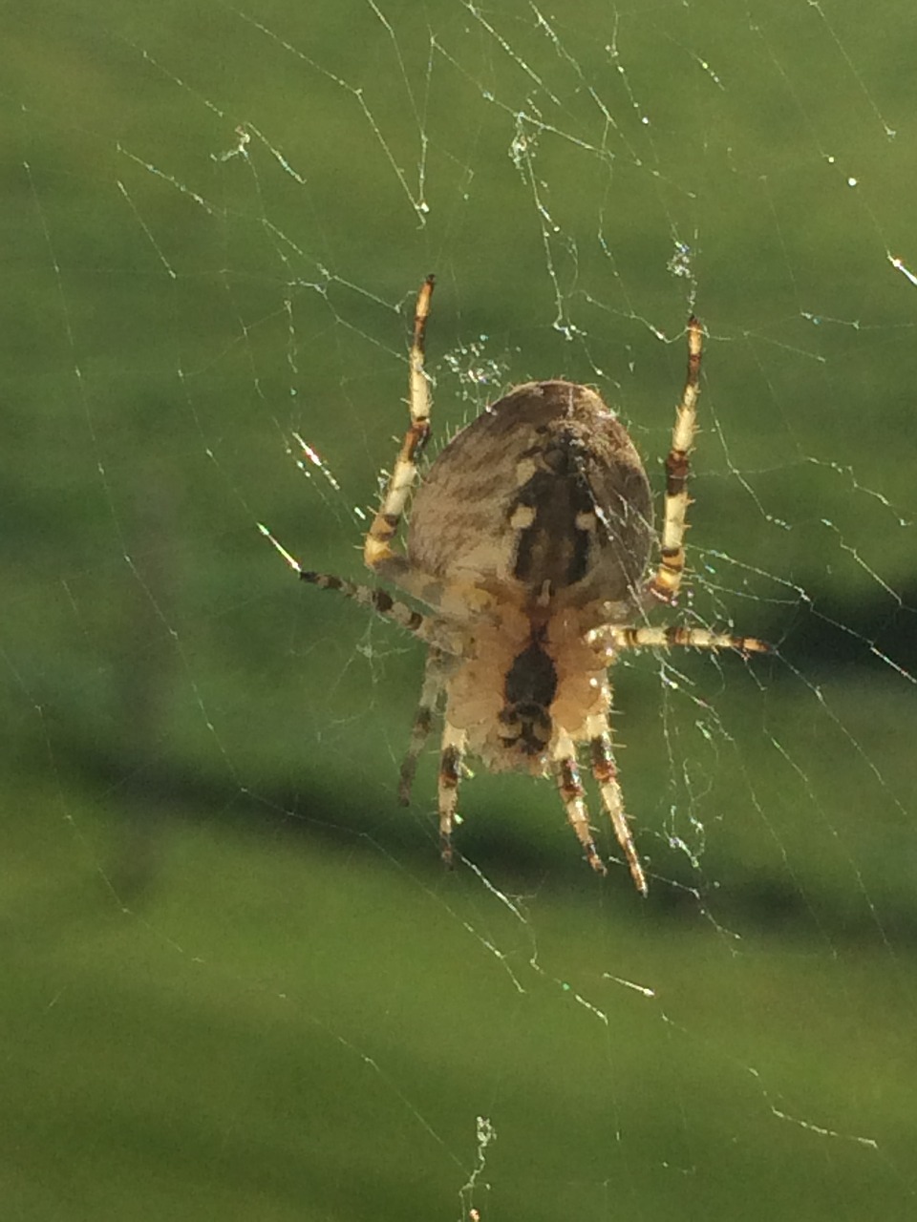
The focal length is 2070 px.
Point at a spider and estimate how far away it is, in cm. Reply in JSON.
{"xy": [529, 584], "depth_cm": 8.0}
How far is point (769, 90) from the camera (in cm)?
9.6
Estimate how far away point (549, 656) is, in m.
0.083
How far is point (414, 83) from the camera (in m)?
0.099
